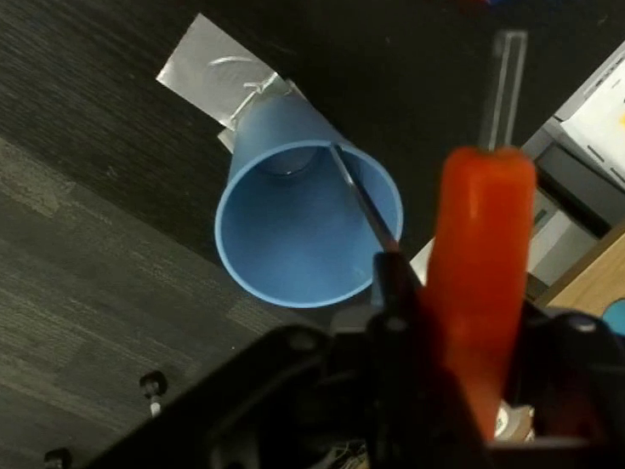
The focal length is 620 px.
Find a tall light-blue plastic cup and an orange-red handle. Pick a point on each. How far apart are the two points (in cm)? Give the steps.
Tall light-blue plastic cup: pixel (298, 247), depth ≈ 36.3 cm
Orange-red handle: pixel (476, 281), depth ≈ 13.6 cm
Gap across the image ≈ 5.5 cm
Depth gap = 36.3 - 13.6 = 22.7 cm
Straight-line distance = √(gap across the image² + depth gap²) = √(5.5² + 22.7²) = 23.4 cm
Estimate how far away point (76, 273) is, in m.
1.48
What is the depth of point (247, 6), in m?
0.37
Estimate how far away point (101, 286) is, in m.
1.51
